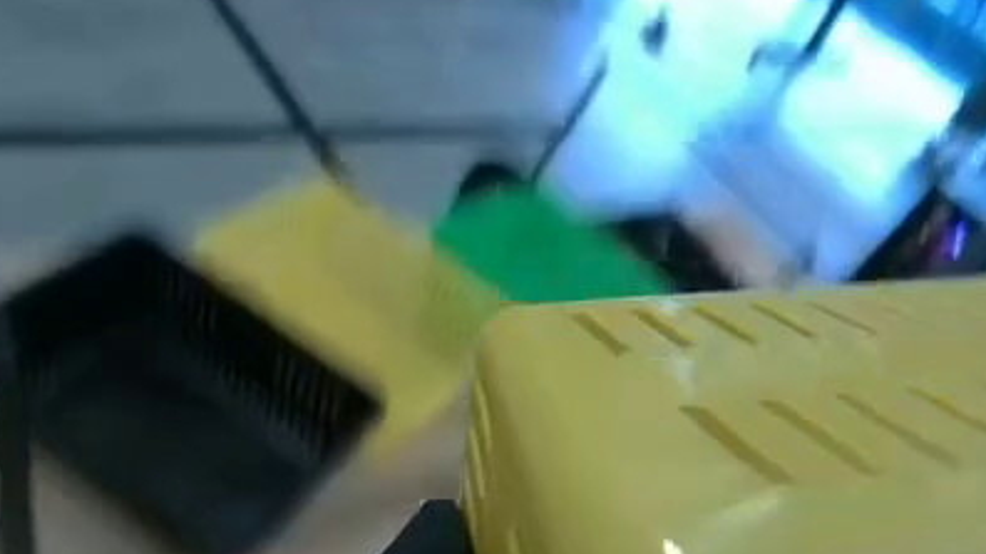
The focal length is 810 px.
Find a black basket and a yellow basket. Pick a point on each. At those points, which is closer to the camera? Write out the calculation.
Black basket: pixel (122, 366), depth ≈ 40.7 cm
Yellow basket: pixel (343, 277), depth ≈ 48.0 cm
Depths: 40.7 < 48.0
Answer: black basket
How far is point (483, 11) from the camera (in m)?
3.457
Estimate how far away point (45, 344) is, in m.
0.375
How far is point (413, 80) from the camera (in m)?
2.806
